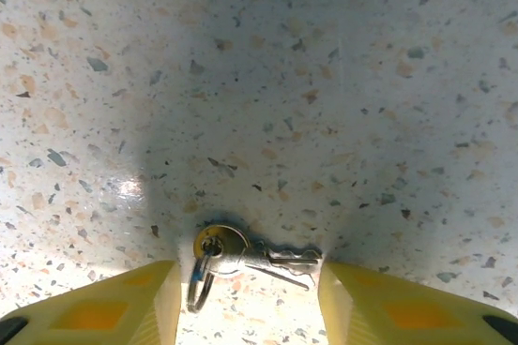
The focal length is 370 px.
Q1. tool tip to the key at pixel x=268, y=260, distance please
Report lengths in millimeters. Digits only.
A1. 7

